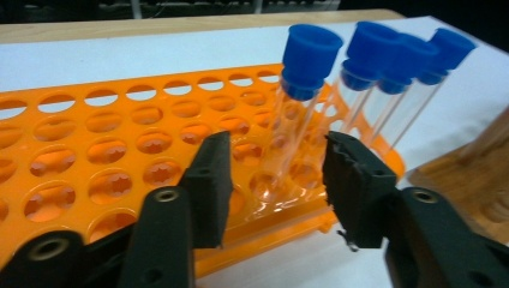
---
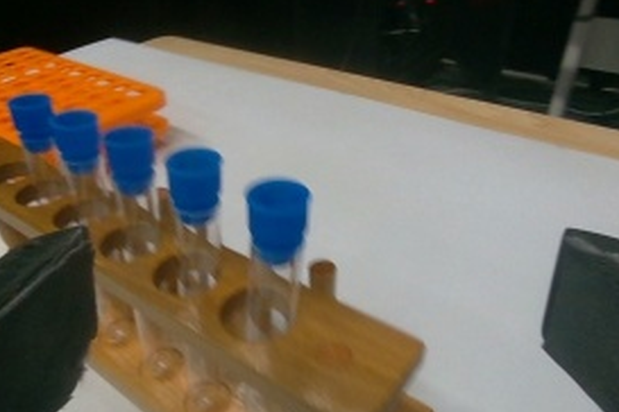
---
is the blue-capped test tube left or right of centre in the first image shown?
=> Right
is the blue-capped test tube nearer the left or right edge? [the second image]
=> Left
